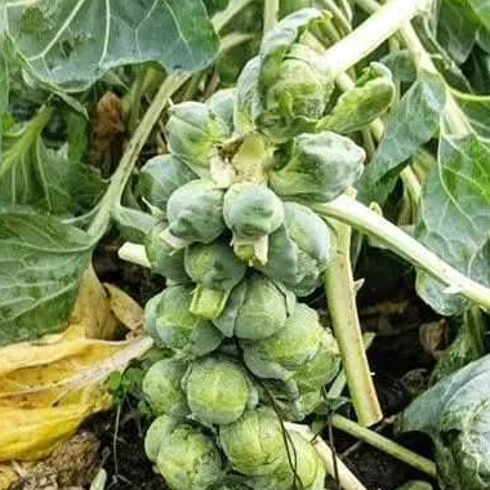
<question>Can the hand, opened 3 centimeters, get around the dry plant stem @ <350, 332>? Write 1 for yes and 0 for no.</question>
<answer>1</answer>
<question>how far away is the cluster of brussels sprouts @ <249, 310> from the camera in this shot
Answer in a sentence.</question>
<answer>The distance from the camera to the cluster of brussels sprouts @ <249, 310> is 64.2 centimeters.</answer>
